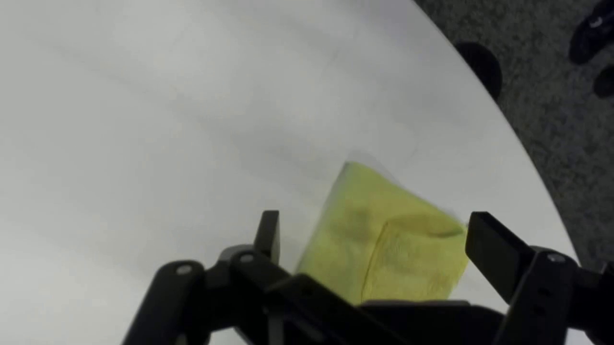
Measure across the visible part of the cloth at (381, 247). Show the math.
Physical span ~ 12.4 cm
Edge pixels: (321, 212), (453, 289)
Apparent span = sqrt((453 - 321)**2 + (289 - 212)**2) = 153 px
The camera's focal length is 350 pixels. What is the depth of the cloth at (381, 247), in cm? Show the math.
Depth = focal length * physical span / apparent span = 350 * 12.4 / 153 = 28.4 cm
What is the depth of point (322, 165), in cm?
25.6
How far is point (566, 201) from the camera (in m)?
1.17
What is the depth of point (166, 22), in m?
0.23
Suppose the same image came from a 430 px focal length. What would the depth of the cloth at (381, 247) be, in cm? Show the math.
Depth = focal length * physical span / apparent span = 430 * 12.4 / 153 = 34.8 cm
